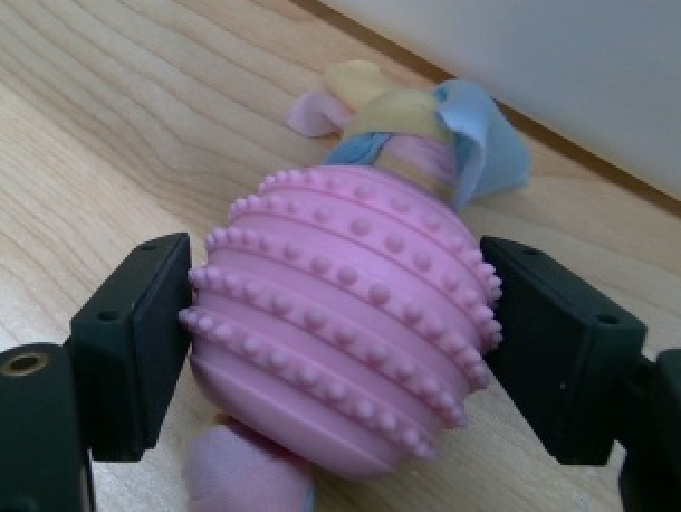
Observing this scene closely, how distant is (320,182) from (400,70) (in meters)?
0.090

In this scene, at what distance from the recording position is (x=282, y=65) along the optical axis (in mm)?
144

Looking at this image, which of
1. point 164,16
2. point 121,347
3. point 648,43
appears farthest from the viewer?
point 164,16

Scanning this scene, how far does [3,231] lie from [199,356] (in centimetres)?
8.8

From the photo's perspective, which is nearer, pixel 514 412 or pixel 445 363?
pixel 445 363

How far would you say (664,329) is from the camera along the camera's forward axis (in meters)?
0.133

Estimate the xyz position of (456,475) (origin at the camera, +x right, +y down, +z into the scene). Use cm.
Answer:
(2.7, 5.1, 11.7)

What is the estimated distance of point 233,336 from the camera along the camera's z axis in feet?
0.217

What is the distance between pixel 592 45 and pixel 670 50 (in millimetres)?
14

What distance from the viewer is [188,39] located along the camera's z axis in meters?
0.144

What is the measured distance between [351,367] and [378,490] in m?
0.064

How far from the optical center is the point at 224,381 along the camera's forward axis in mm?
67

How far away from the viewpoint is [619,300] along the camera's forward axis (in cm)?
13.4

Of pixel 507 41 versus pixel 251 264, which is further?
pixel 507 41

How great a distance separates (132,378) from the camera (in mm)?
67

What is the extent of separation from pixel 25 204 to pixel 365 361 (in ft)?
0.363

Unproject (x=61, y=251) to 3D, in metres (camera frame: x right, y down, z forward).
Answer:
(-0.074, -0.001, 0.121)

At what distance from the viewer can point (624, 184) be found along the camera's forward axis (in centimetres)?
14.5

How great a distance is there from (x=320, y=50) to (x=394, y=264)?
0.337 feet

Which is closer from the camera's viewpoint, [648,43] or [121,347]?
[121,347]

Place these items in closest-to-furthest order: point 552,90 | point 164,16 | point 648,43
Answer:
point 648,43, point 552,90, point 164,16

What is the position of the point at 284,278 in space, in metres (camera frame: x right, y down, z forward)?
(-0.008, 0.003, 0.067)

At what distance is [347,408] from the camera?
64 millimetres
